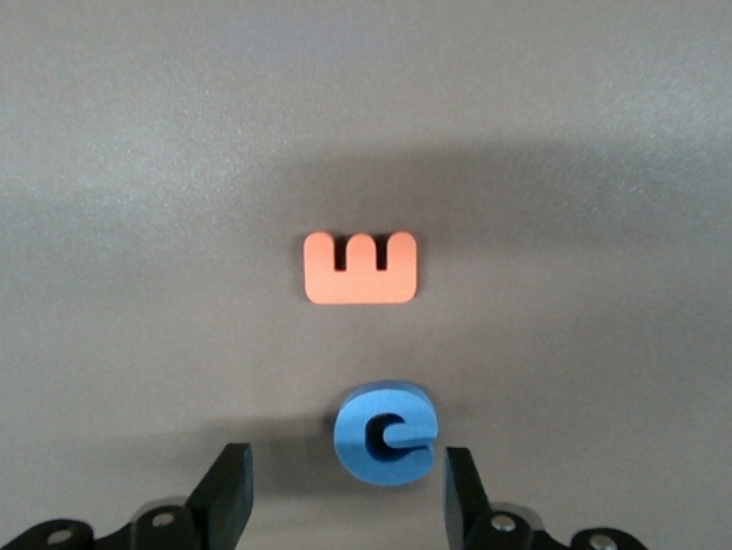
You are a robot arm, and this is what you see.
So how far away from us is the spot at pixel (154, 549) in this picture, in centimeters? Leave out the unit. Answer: 10
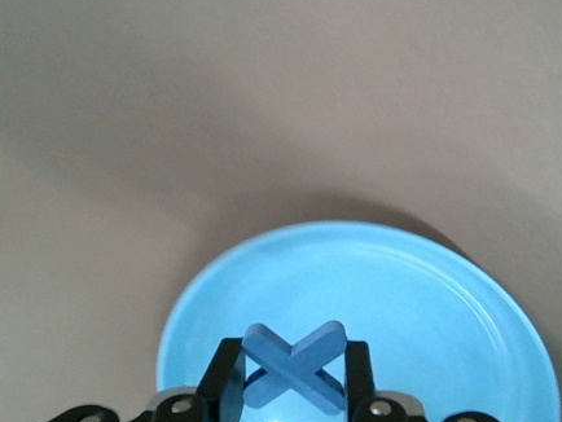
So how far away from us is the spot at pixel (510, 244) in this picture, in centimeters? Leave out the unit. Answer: 23
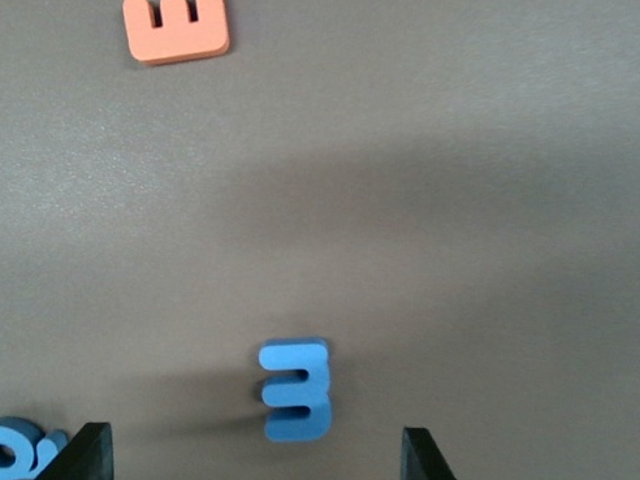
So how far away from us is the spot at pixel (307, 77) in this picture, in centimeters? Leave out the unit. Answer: 17
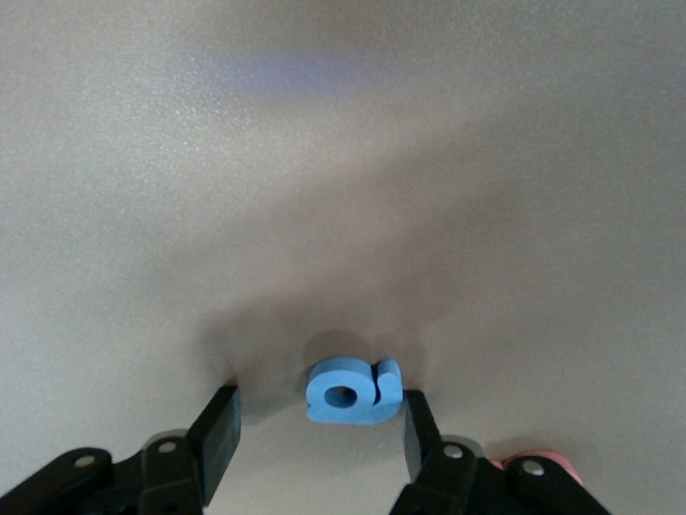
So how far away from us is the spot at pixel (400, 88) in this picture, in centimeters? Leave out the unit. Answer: 11
